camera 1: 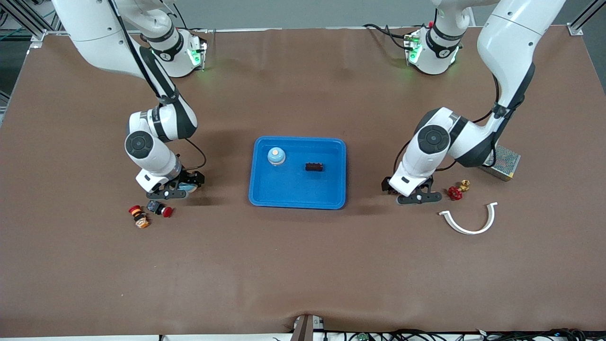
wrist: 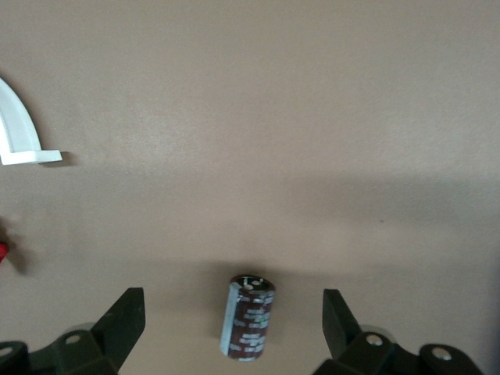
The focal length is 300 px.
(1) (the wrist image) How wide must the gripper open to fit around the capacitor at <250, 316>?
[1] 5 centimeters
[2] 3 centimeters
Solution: 2
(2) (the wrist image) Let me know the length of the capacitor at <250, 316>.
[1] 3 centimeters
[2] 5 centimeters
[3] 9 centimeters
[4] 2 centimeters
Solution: 2
